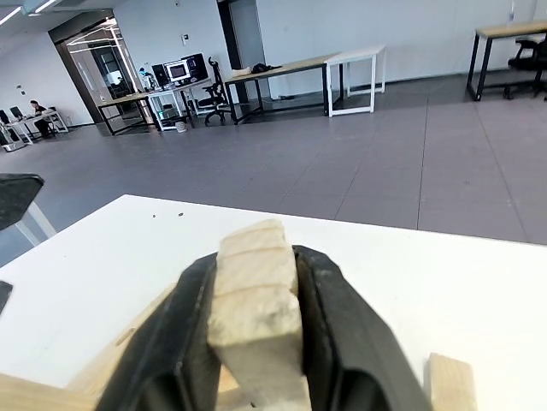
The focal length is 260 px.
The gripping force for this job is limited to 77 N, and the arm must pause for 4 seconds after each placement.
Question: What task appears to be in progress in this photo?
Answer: The gripper appears to be handling pale wooden pieces at a table.

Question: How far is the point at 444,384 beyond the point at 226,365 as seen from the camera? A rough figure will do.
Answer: 5 inches

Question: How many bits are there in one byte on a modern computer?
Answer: Eight bits.

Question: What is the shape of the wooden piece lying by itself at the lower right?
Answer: The visible part of it is roughly rectangular.

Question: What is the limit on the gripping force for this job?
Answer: The gripping force is limited to 77 N.

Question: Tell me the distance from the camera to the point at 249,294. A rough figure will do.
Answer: 3 inches

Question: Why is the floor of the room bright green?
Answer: It is not green; it is grey.

